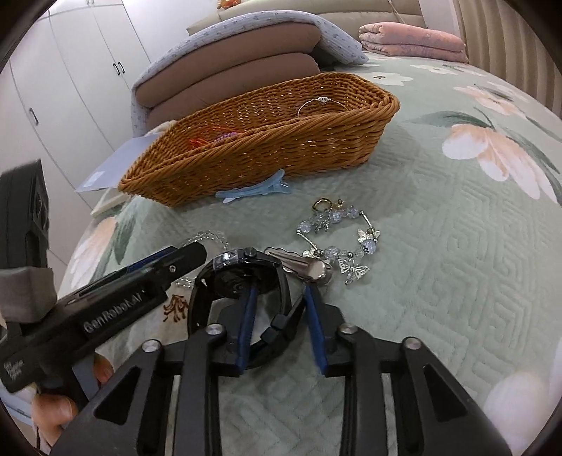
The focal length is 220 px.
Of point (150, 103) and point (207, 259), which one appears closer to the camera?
point (207, 259)

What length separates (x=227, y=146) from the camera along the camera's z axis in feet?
0.476

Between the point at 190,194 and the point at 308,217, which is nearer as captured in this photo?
the point at 308,217

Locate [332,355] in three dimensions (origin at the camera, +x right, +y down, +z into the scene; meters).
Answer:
(0.019, 0.044, 0.068)

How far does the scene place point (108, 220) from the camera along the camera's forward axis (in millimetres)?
305

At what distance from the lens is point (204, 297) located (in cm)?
12.1

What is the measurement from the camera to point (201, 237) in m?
0.186

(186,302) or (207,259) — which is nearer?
(186,302)

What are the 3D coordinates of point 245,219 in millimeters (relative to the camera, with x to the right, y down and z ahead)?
(-30, -12, 183)

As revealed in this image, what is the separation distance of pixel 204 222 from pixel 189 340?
0.475 ft

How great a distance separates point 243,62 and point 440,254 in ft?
2.268

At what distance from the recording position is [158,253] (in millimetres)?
144

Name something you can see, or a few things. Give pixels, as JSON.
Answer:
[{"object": "black watch", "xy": [242, 287]}]

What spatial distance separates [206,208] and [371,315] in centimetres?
18.0

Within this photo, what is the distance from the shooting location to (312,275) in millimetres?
120

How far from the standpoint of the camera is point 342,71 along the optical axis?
52.8 centimetres

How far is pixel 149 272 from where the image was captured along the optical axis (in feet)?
0.288

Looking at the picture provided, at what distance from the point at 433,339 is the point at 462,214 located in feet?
0.320
